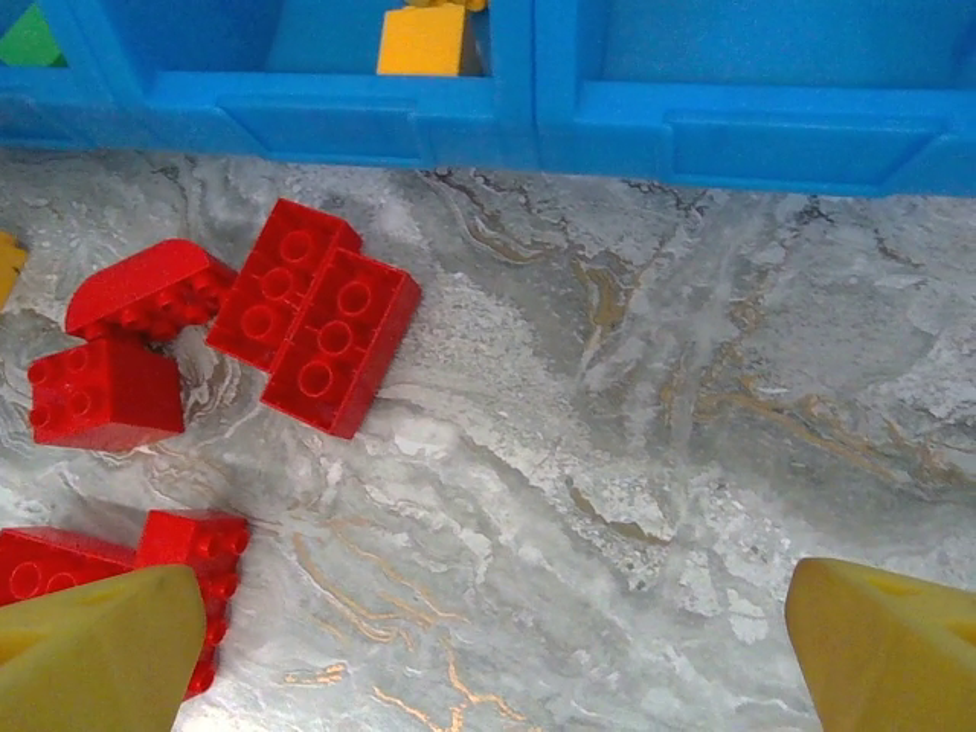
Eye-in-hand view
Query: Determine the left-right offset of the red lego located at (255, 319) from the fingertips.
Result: It comes to 4 in to the left.
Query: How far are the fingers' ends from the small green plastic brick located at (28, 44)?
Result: The fingertips are 12 in from the small green plastic brick located at (28, 44).
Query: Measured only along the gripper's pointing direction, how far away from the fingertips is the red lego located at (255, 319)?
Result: Roughly 6 in ahead of the tips.
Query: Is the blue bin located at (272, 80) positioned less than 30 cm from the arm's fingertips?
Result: Yes.
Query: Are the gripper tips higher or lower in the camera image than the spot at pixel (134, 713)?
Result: In the camera image, the gripper tips appear higher than the spot at pixel (134, 713).
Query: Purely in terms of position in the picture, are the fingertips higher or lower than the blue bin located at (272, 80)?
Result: In the picture, the fingertips appear lower than the blue bin located at (272, 80).
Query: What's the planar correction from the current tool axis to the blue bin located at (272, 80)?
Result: The alignment correction needed for the blue bin located at (272, 80) in the gripper frame is 3 in to the left and 3 in up.
